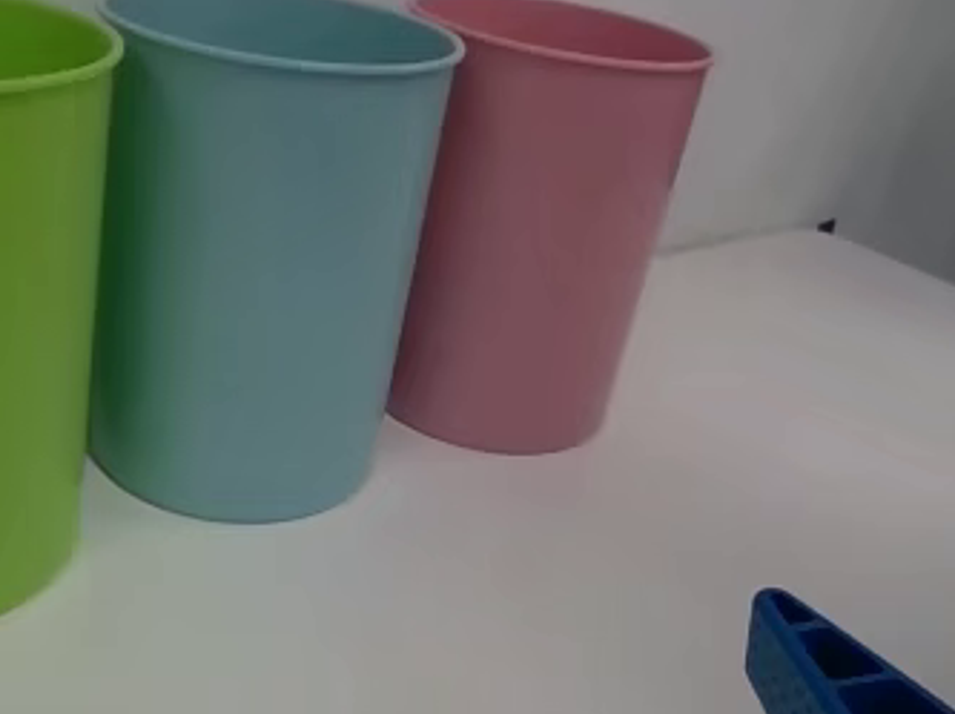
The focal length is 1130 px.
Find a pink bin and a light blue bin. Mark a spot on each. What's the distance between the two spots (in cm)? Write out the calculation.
Pink bin: pixel (554, 173), depth ≈ 55.4 cm
Light blue bin: pixel (262, 210), depth ≈ 46.2 cm
Difference across the image ≈ 14.0 cm
Depth difference = 55.4 - 46.2 = 9.2 cm
Total distance = √(difference across the image² + depth difference²) = √(14.0² + 9.2²) = 16.8 cm
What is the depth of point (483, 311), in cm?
59.1
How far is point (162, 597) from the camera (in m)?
0.48
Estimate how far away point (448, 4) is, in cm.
64.9
